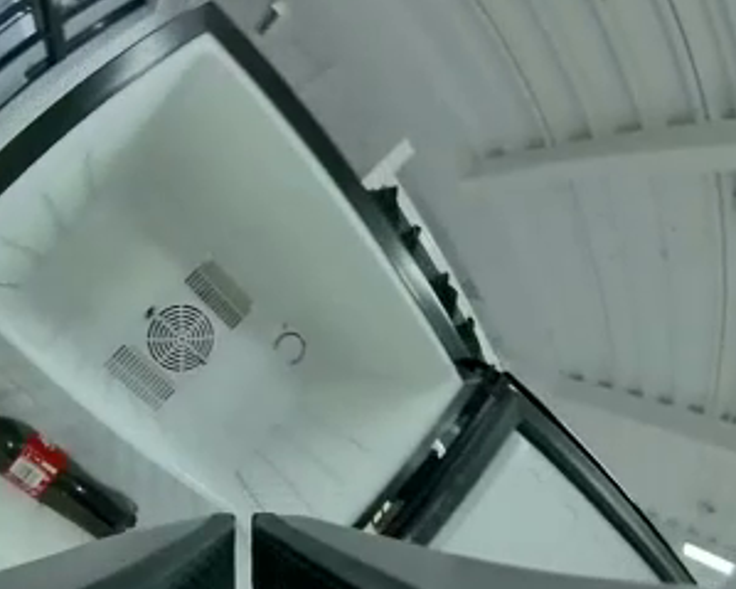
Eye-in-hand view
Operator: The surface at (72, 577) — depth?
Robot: 4.4 cm.
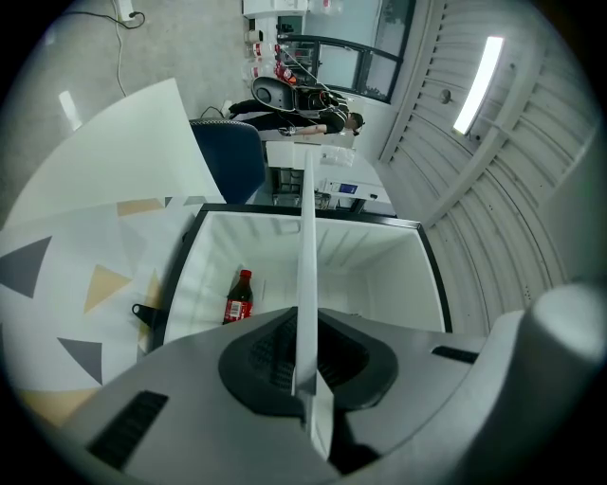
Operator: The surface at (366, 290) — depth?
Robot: 37.6 cm.
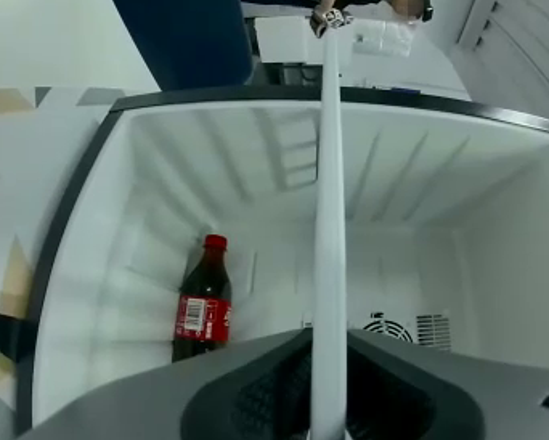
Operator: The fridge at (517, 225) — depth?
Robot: 17.6 cm.
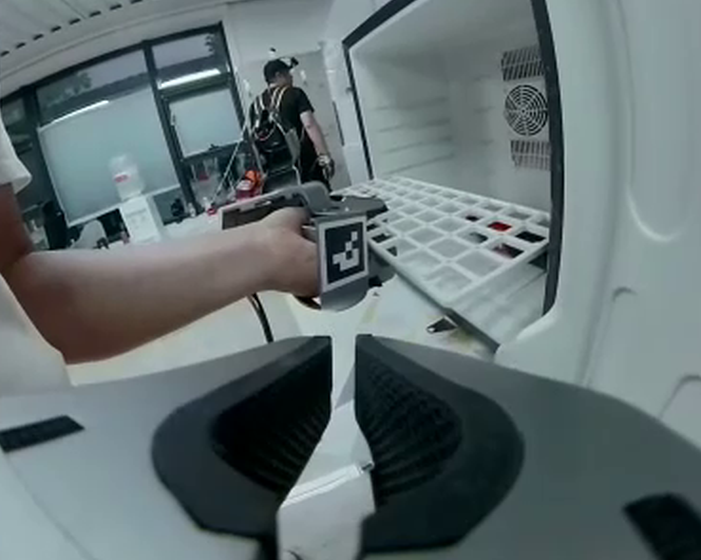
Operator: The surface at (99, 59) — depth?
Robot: 192.0 cm.
